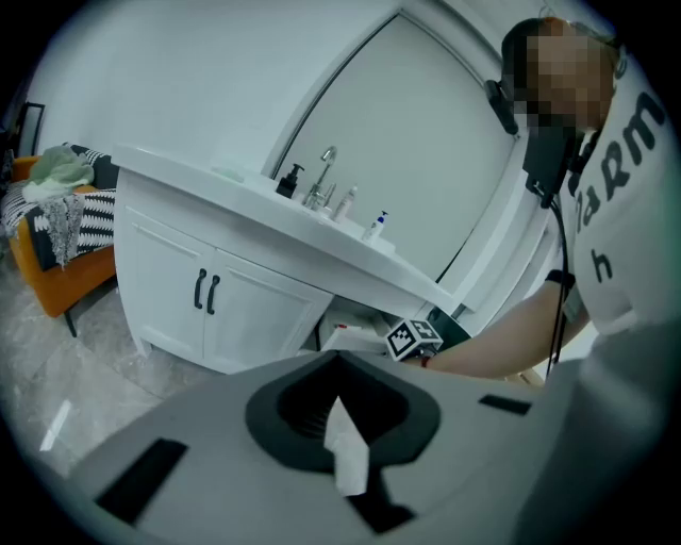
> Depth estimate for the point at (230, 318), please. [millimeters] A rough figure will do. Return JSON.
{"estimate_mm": 377}
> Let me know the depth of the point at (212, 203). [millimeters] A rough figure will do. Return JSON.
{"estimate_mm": 252}
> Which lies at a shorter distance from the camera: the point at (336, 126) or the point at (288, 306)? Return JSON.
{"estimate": "point at (288, 306)"}
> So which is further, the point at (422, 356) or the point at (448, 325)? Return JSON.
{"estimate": "point at (448, 325)"}
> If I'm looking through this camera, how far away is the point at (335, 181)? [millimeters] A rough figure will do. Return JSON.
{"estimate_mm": 857}
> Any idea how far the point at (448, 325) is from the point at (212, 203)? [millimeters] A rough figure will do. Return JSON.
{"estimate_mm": 1121}
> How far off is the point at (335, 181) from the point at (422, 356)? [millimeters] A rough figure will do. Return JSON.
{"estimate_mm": 924}
